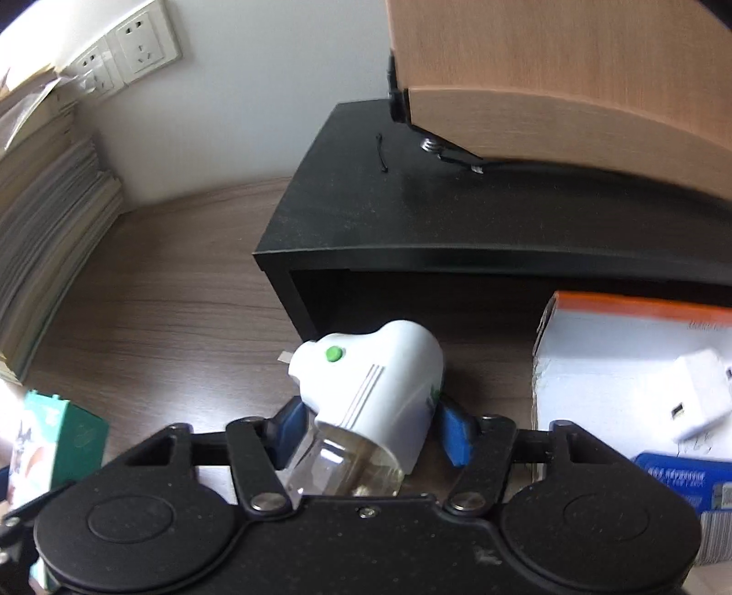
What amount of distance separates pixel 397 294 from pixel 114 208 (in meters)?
0.43

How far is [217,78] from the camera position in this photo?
253 millimetres

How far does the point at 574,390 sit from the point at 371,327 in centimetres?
12.3

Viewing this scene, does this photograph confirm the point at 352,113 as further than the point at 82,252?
No

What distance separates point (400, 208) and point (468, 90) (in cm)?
6.7

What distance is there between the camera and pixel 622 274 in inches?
4.64

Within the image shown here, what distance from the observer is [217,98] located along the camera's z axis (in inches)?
10.67

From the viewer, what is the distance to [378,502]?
5.8 cm

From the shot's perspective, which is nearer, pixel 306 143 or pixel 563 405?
pixel 563 405

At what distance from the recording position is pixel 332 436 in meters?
0.12

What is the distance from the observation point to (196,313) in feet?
0.78

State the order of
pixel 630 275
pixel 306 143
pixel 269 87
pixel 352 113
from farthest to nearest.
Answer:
pixel 306 143, pixel 269 87, pixel 352 113, pixel 630 275

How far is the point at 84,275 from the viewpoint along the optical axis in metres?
0.32

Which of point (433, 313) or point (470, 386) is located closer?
point (470, 386)

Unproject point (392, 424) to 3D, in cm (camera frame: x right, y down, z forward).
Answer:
(0.8, 3.4, 10.8)

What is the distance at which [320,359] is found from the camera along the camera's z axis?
129 mm

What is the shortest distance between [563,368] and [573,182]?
98mm

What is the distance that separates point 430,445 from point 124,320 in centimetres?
27.2

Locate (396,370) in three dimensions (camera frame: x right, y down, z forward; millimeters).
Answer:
(10, 17, 116)

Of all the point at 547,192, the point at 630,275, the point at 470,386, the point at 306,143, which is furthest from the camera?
the point at 306,143

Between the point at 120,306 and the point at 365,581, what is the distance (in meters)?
0.33

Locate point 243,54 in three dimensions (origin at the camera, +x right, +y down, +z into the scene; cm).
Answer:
(-11.7, -25.1, 23.3)

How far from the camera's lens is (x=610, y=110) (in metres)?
0.11
